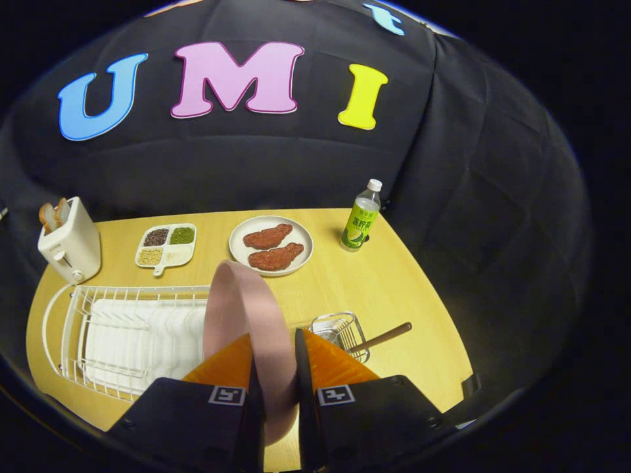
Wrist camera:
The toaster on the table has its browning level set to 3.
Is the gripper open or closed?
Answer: Closed around a plate
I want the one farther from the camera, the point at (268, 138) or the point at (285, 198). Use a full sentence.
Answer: Between the point at (268, 138) and the point at (285, 198), the greater distance from the camera belongs to the point at (285, 198).
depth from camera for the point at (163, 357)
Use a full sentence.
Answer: The distance between the lens and the point at (163, 357) is 23.1 cm.
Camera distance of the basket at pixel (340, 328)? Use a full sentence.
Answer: Relative to the camera, the basket at pixel (340, 328) sits at a depth of 32.2 cm.
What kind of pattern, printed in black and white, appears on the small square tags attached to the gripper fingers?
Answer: Fiducial
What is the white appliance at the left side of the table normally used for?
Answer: It is normally used for toasting slices of bread.
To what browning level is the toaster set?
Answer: Level 3
